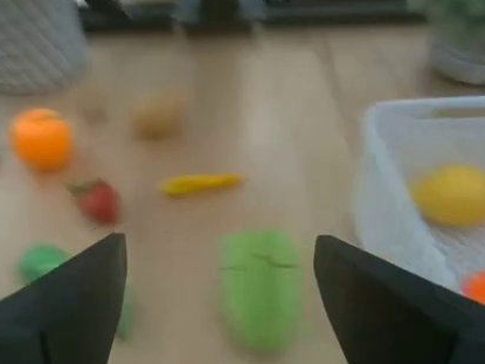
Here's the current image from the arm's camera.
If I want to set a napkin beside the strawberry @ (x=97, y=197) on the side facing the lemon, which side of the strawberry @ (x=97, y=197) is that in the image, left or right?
Right
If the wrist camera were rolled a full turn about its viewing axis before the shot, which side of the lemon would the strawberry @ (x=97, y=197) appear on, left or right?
Left
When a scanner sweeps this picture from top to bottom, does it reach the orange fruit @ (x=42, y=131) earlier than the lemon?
Yes
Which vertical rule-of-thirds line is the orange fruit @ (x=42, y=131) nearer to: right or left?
Left
